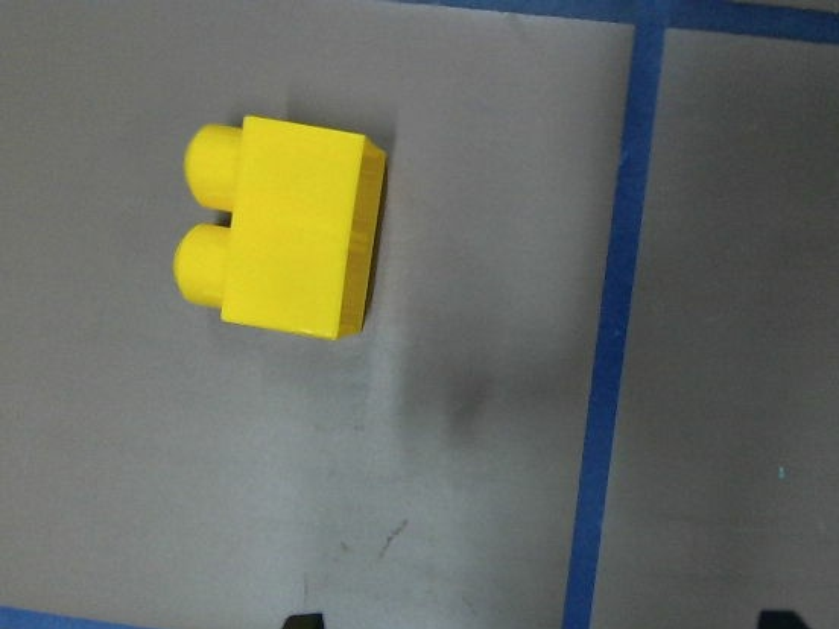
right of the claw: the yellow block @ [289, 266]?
no
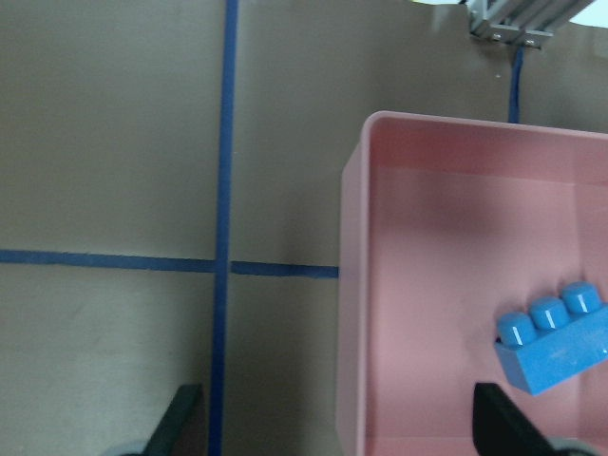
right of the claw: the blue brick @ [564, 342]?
yes
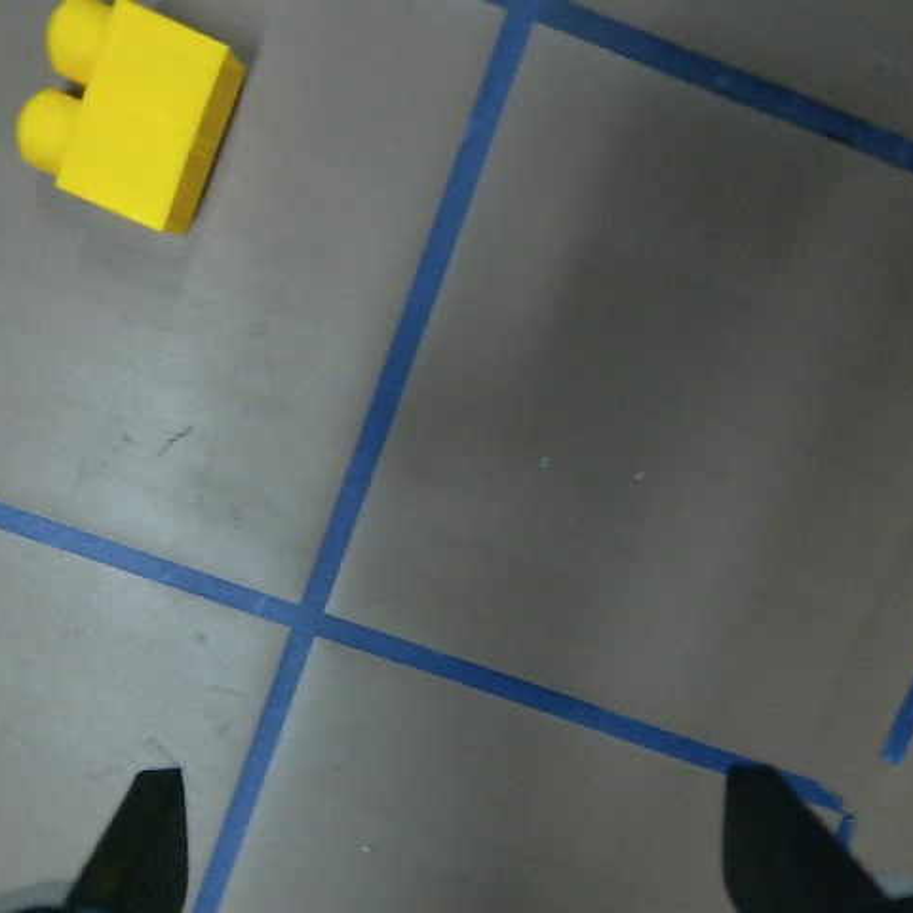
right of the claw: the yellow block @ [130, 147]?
no
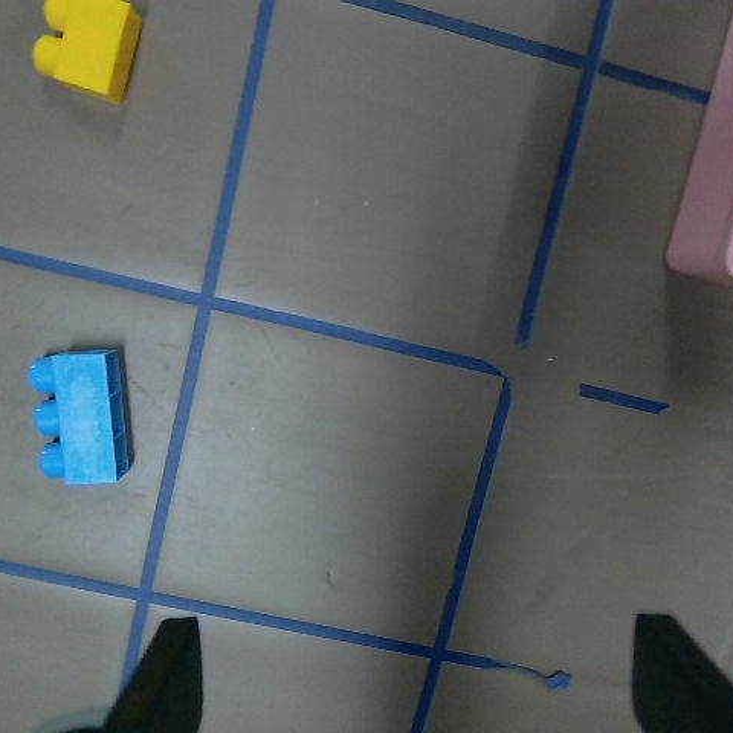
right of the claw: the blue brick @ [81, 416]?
no
